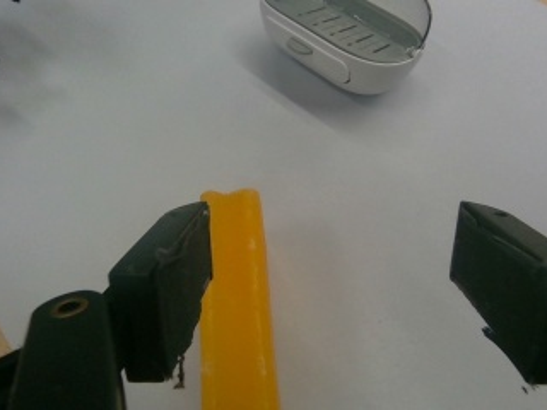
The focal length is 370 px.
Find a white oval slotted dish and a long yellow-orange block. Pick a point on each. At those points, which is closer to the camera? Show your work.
White oval slotted dish: at (349, 40), depth ≈ 27.4 cm
Long yellow-orange block: at (233, 299), depth ≈ 17.7 cm
Compare the depths: 17.7 < 27.4
Answer: long yellow-orange block
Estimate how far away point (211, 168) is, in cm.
26.6
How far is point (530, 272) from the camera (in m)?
0.07
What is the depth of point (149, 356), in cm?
6.9
